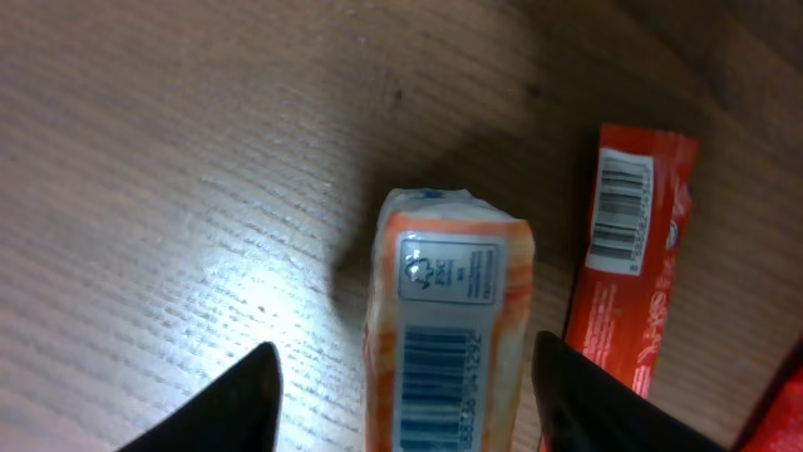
Is the printed barcode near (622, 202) neither right of the centre nor in the exact middle of the photo?
Answer:
No
Does `assert z(the barcoded packet near (453, 246)) >= z(the printed barcode)` pass, with z the distance along the camera's optical axis?
Answer:
No
Would someone who claims the printed barcode lies right of the image centre be mistaken?
Answer:
No
Subtracting the camera distance of the printed barcode from that of the barcoded packet near (453, 246), is the result negative or positive?
Answer:
Negative
